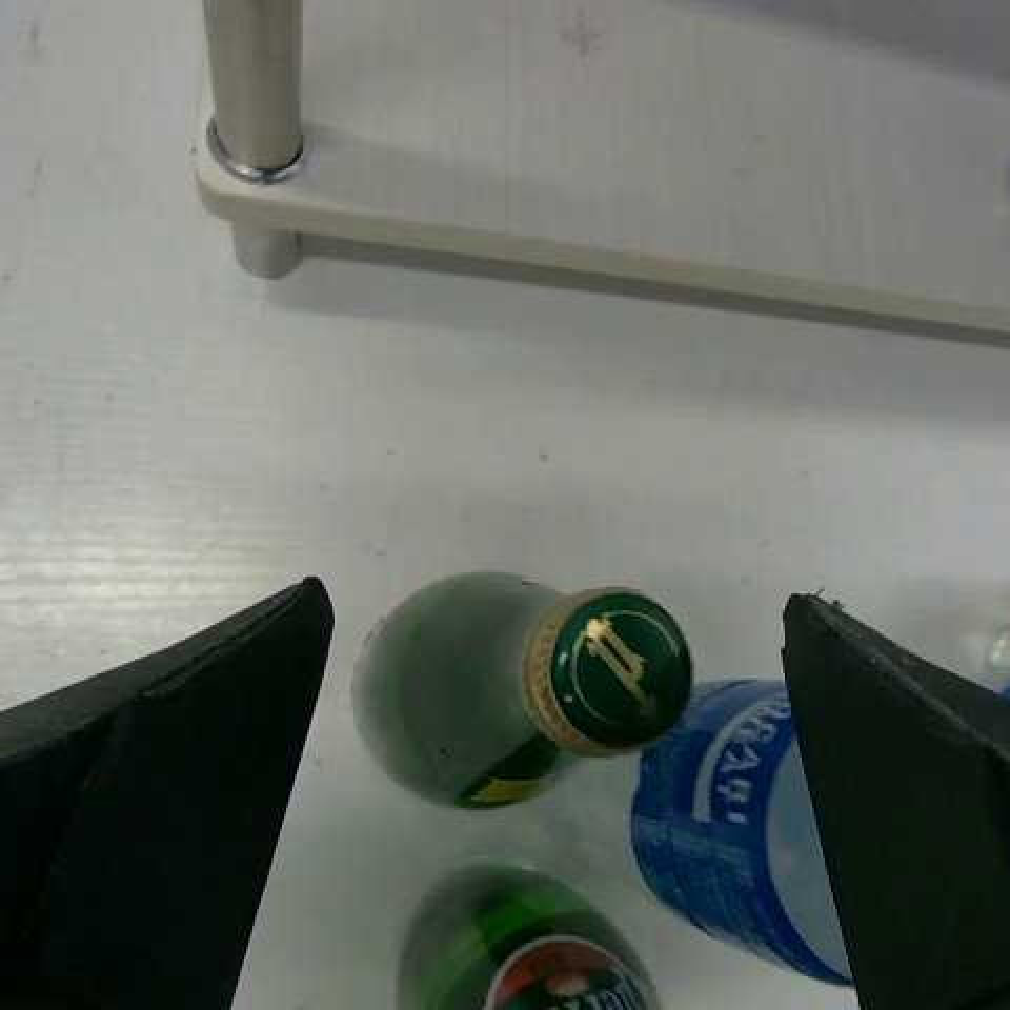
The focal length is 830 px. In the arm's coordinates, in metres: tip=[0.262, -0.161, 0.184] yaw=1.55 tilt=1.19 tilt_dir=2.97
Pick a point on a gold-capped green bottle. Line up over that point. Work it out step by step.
Gold-capped green bottle: pixel (440, 695)
Where the gripper would land: (553, 608)
Gap right in the image ≈ -0.010 m
Gap up in the image ≈ -0.013 m
Image right, in the arm's axes = (cos(yaw), sin(yaw)) = (cos(1.55), sin(1.55)) = (0.021, 1.000)
Image up, in the arm's axes = (-sin(yaw), cos(yaw)) = (-1.000, 0.021)
Move = gap right · image right + gap up · image up = -0.010 · (0.021, 1.000) + (-0.013) · (-1.000, 0.021) = (0.013, -0.010) m
Goal = tip + move = (0.262, -0.161) + (0.013, -0.010) = (0.275, -0.171) m
Distance to move = √(0.013² + (-0.010)²) = 0.016 m
Already lined up (within 0.02 m)? 0.016 < 0.02, so yes
